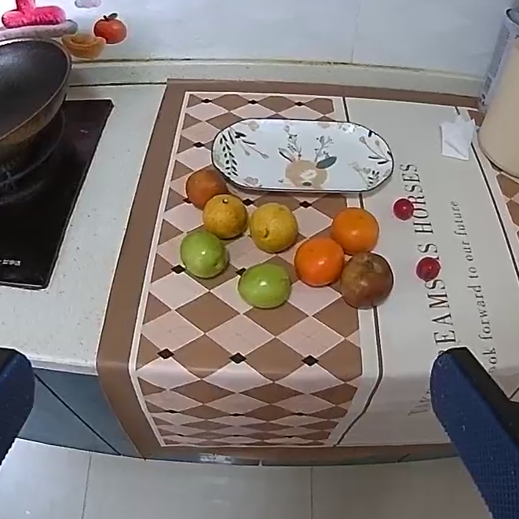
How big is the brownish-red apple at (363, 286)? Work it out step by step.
Actual size: about 6.9 cm
Edges: (355, 308), (378, 254)
Size in the image = sqrt((378 - 355)^2 + (308 - 254)^2) = 59 px
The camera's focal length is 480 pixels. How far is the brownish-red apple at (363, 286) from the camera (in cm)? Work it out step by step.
Depth = focal length * actual size / size in the image = 480 * 6.9 / 59 = 56.1 cm
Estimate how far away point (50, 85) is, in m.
0.710
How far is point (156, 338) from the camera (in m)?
0.551
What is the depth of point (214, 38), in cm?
82.8
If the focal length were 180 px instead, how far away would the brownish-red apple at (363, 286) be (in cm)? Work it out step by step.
Depth = focal length * actual size / size in the image = 180 * 6.9 / 59 = 21.1 cm
